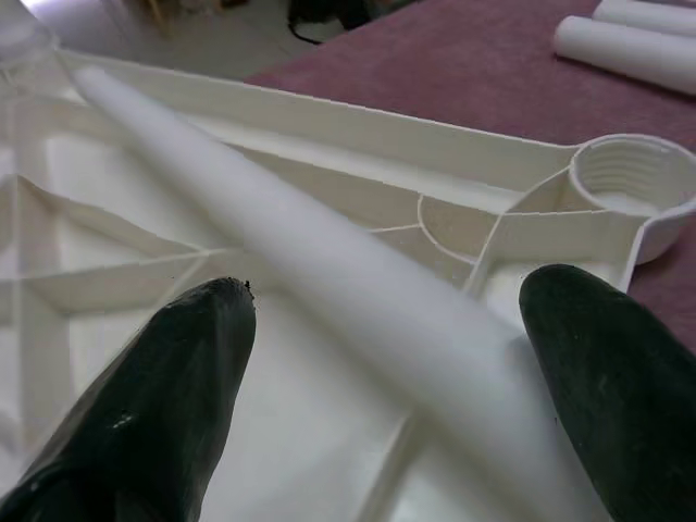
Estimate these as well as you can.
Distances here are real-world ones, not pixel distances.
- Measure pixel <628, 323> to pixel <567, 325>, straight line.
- Roughly 10 mm.
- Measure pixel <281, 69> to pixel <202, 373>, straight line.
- Roughly 385 mm.
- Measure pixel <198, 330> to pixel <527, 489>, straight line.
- Roughly 71 mm.
